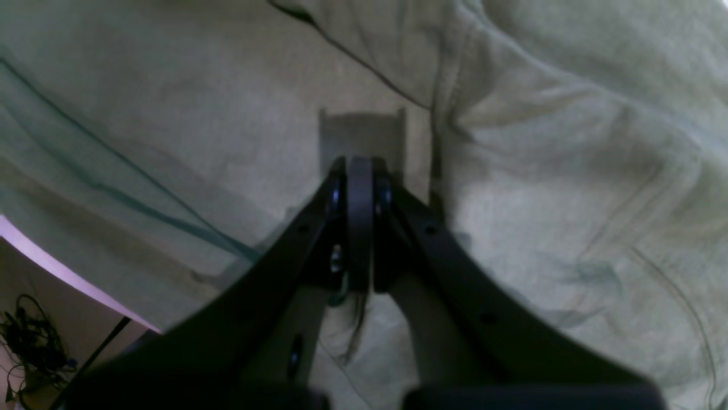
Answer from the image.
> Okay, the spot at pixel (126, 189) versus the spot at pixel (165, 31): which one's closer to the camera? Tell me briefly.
The spot at pixel (165, 31), it seems.
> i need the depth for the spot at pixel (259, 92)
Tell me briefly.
About 5.0 in.
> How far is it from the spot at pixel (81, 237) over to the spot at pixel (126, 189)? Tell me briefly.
I'd say 1.9 in.
